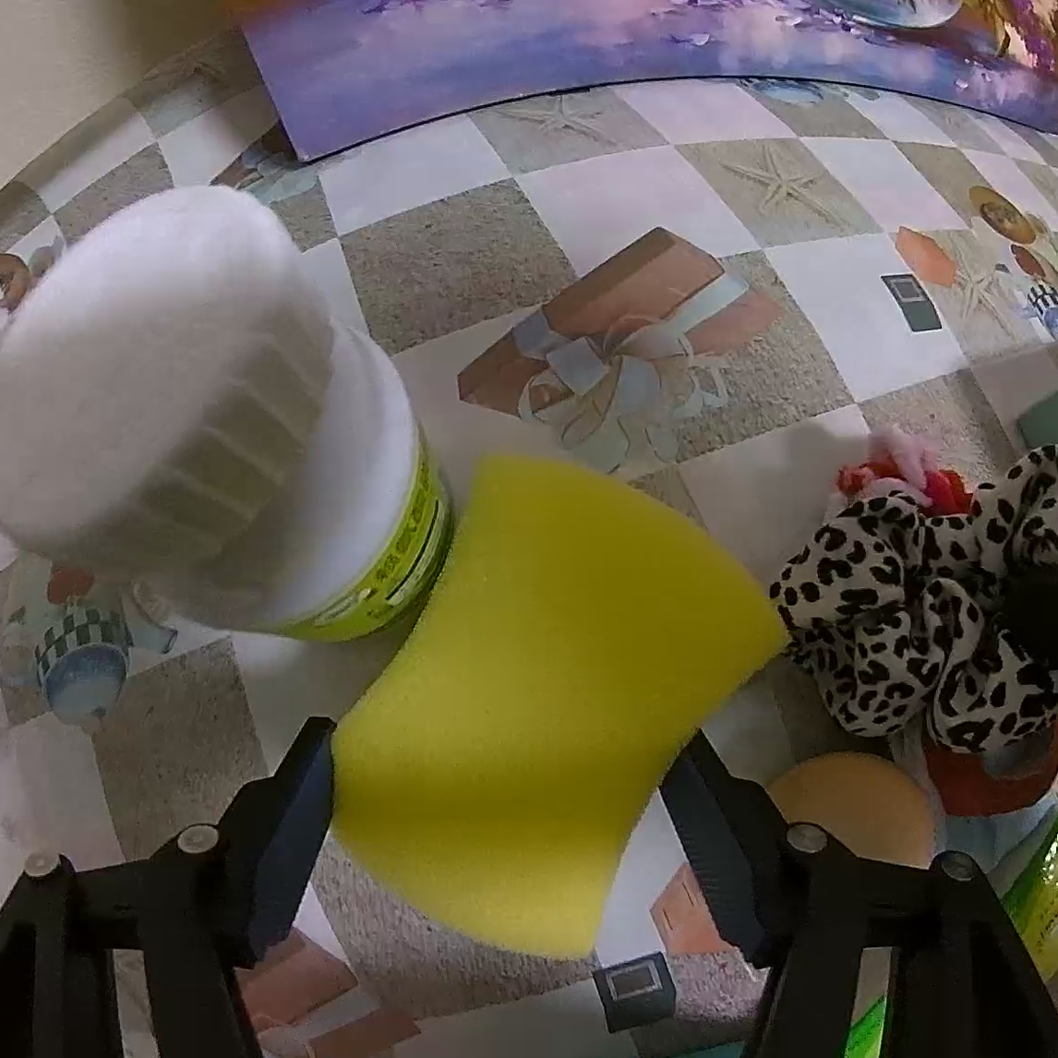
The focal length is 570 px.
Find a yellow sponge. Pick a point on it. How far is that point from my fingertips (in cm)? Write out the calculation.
Where the fingertips would meet: pixel (494, 728), depth: about 13.1 cm
Yellow sponge: pixel (583, 628), depth: about 10.8 cm
Forward = object depth - fingertip depth = 10.8 - 13.1 = -2.3 cm
Right of the fingertips: about 1.7 cm
Down from the fingertips: about -2.6 cm
Total distance = sqrt(forward^2 + right^2 + down^2) = sqrt((-2.3)^2 + 1.7^2 + (-2.6)^2) = 3.9 cm
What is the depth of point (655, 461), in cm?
14.5
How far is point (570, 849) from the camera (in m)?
0.099
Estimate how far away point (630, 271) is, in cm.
15.6
